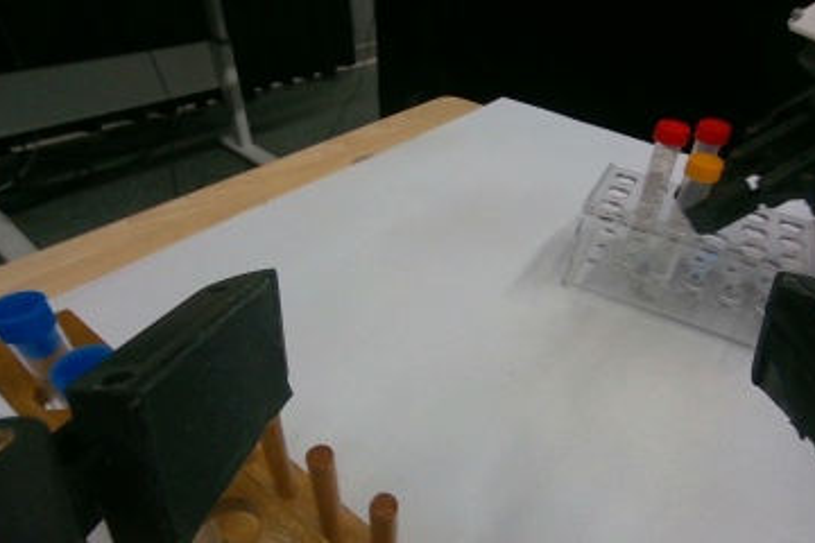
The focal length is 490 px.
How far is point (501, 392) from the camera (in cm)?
30.0
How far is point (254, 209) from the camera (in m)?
0.437
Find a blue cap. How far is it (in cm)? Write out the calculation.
Location: (23, 320)
Opposite edges: (24, 290), (24, 342)
Size in the image = 342 - 290 = 52 px
Real size ≈ 1.8 cm
Distance from the camera = focal length · real size / size in the image = 490 · 1.8 / 52 = 17.0 cm
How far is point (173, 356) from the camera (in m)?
0.062
